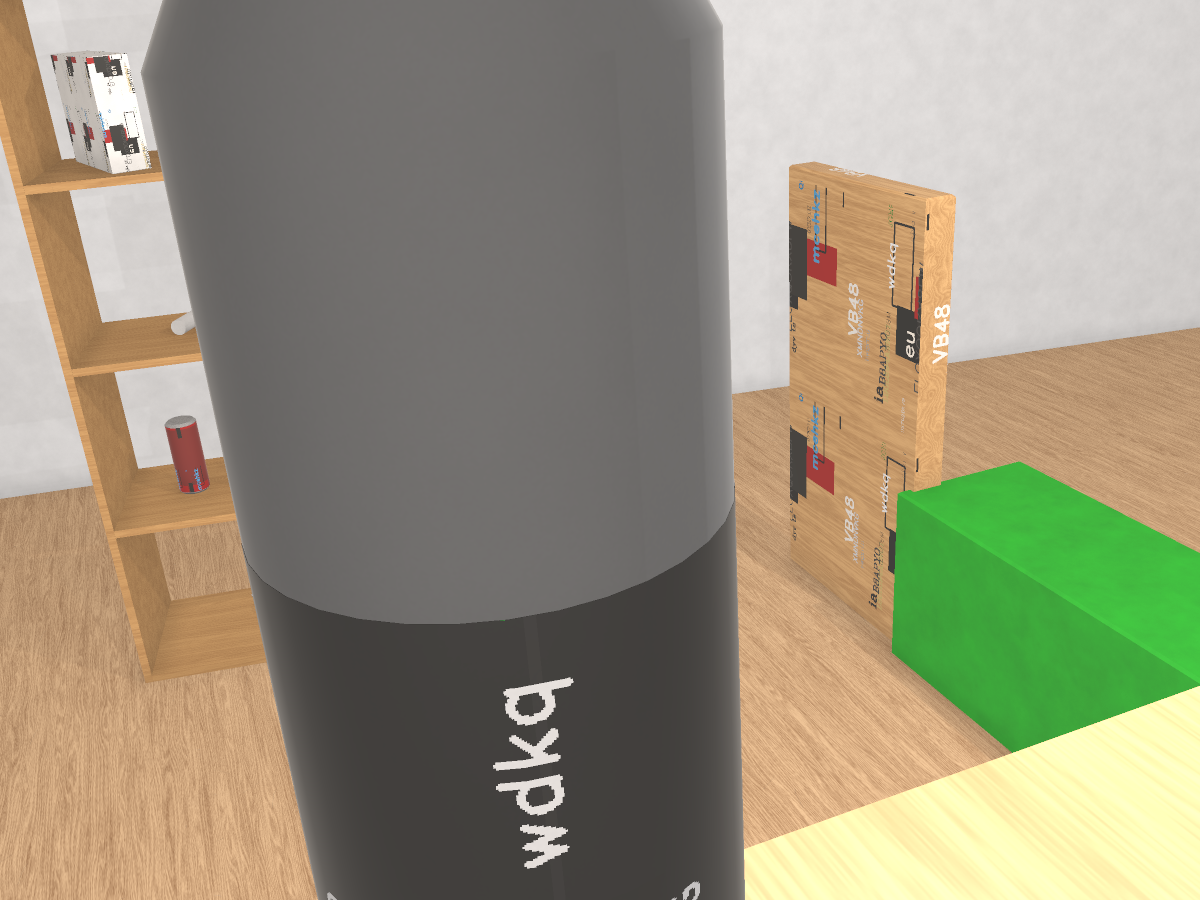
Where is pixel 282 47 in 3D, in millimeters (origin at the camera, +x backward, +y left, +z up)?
(-142, 39, 49)

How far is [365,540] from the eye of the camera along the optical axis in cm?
16.7

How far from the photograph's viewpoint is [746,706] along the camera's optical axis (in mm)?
1879

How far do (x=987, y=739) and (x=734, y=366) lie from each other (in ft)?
5.131

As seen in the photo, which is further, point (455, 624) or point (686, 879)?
point (686, 879)

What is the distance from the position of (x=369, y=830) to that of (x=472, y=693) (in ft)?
0.121

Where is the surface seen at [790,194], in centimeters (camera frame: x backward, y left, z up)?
(-202.2, -33.3, 44.7)

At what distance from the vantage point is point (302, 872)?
160.0 centimetres

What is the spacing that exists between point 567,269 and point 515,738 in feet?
0.240

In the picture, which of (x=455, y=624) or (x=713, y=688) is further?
(x=713, y=688)

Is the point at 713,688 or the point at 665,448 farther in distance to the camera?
the point at 713,688

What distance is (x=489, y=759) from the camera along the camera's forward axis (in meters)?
0.179

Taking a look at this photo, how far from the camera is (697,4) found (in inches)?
6.42

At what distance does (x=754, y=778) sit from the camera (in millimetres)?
1716

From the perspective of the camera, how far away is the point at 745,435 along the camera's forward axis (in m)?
2.913

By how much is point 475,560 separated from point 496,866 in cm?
5.6

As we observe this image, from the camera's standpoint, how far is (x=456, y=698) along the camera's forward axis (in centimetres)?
17.5

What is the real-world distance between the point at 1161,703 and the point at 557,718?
0.290m

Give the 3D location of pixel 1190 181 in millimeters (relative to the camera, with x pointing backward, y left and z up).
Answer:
(-3242, -1656, 753)

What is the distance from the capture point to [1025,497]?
1.814 m

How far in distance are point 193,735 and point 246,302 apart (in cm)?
192.2
